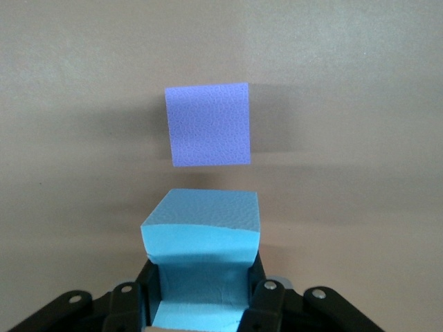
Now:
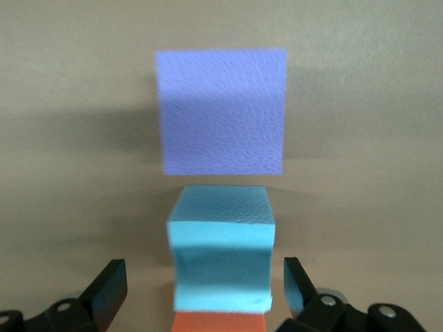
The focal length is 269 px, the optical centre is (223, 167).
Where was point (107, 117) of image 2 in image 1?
[131, 126]
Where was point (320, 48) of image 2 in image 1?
[284, 70]
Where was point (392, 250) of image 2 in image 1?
[350, 220]
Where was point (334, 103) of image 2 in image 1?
[297, 110]
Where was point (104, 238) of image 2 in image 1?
[131, 216]
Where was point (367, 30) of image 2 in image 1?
[318, 56]
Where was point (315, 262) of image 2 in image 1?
[291, 231]
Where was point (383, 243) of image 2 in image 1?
[343, 215]
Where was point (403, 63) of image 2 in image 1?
[347, 78]
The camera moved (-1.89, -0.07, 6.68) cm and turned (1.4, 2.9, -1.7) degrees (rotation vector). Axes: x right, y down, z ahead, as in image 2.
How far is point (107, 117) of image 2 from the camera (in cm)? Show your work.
Same point in image 1: (131, 126)
Lens distortion: small
Without the rotation = (131, 126) rotated by (-1.4, -2.9, 1.7) degrees = (117, 129)
Parallax in y = 129 - 117 = 12 px
Pixels from centre = 129 - 167 = -38 px
Depth = (focal length * move down - pixels from centre * move ahead) / parallax = (269 * (-0.07) - (-38) * 6.68) / 12 = (-18.83 - (-253.84)) / 12 = 235.01 / 12 = 19.6 cm
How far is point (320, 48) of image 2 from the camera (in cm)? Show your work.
Same point in image 1: (284, 70)
Lens distortion: small
Without the rotation = (284, 70) rotated by (-1.4, -2.9, 1.7) degrees = (272, 80)
Parallax in x = 272 - 320 = -48 px
Pixels from centre = 272 - 223 = 49 px
Depth = (focal length * move right - pixels from centre * move ahead) / parallax = (269 * (-1.89) - 49 * 6.68) / (-48) = (-508.41 - 327.32) / (-48) = -835.73 / (-48) = 17.4 cm
